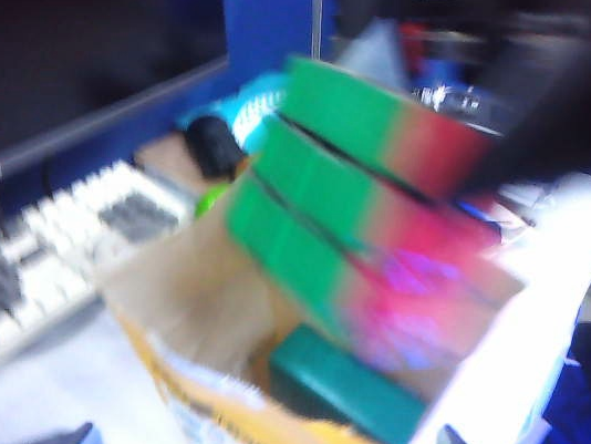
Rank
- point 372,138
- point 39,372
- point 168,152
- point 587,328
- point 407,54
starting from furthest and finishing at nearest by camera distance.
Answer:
1. point 587,328
2. point 168,152
3. point 39,372
4. point 407,54
5. point 372,138

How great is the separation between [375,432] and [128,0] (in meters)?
0.43

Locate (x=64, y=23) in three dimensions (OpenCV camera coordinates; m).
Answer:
(-0.200, -0.172, 0.448)

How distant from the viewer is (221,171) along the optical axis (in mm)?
661

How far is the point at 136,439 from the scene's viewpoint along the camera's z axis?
1.442 feet

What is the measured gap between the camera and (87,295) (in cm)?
53.6

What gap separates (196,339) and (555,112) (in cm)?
25.9

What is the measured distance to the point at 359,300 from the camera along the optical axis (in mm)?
128

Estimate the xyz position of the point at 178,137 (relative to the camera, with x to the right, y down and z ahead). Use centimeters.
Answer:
(-17.4, -12.5, 76.0)

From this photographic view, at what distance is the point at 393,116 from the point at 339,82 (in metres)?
0.02

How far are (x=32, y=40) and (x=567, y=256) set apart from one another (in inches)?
24.39

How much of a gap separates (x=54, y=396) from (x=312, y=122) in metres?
0.43

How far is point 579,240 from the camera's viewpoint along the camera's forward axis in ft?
2.10

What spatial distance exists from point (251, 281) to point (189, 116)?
1.583 feet

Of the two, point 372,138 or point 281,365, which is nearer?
point 372,138

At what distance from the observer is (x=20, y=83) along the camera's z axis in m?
0.44

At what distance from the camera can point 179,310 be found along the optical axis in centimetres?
29.9

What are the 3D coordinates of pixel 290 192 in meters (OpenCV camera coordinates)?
(-0.001, -0.009, 0.144)

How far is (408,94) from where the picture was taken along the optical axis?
0.658ft

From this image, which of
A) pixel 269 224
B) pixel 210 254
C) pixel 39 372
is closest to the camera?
pixel 269 224

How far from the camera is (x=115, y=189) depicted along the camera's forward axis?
618 millimetres

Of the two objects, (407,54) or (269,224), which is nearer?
(269,224)
